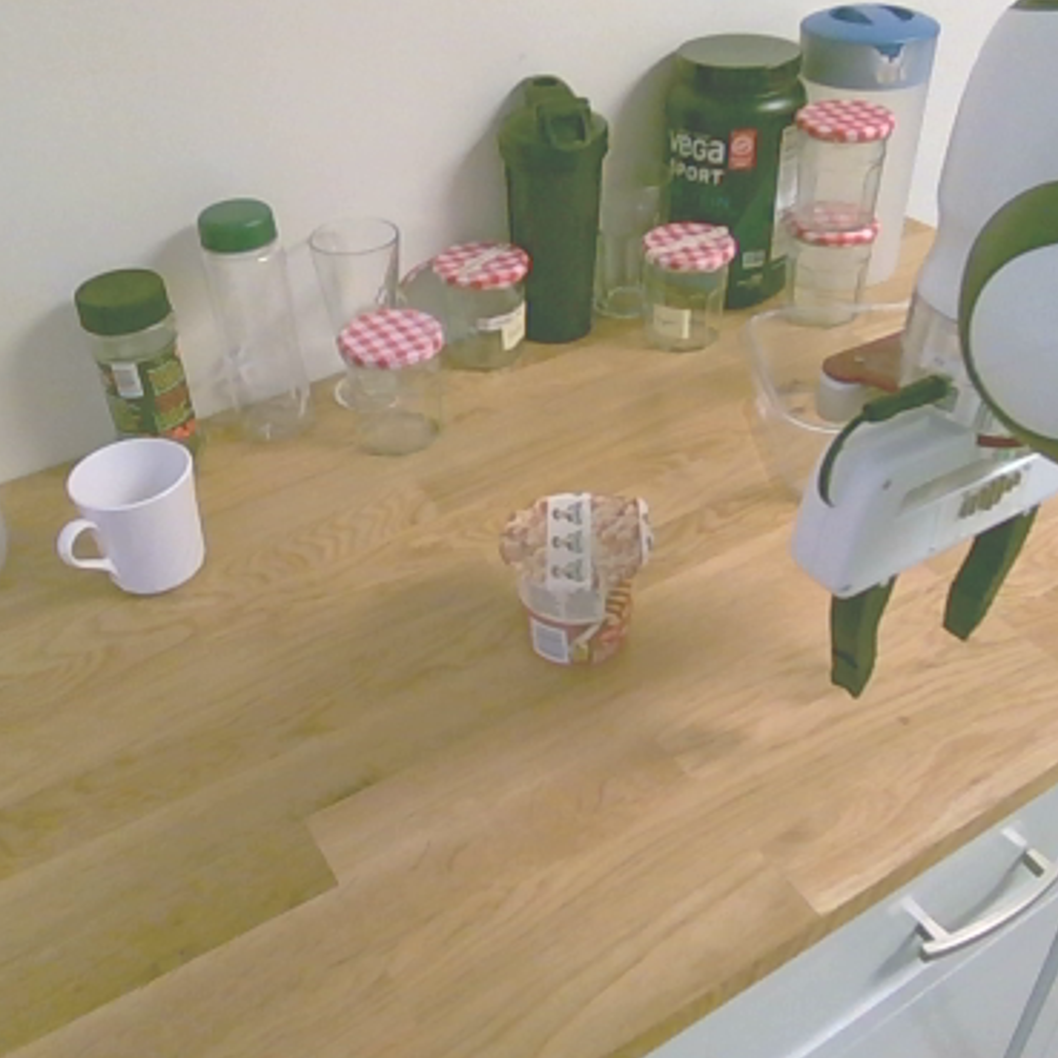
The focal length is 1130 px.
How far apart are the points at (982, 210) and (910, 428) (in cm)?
9.9
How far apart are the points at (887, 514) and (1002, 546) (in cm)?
13.6
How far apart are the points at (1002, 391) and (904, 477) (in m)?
0.12
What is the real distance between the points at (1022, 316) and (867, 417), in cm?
12.5
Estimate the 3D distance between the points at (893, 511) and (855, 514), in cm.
2.4
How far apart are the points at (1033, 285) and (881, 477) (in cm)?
14.4
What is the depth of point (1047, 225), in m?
0.36
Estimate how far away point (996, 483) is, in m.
0.55
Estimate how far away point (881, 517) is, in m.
0.51
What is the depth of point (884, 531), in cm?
51.5
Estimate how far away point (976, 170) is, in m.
0.46
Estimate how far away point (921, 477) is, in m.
0.51
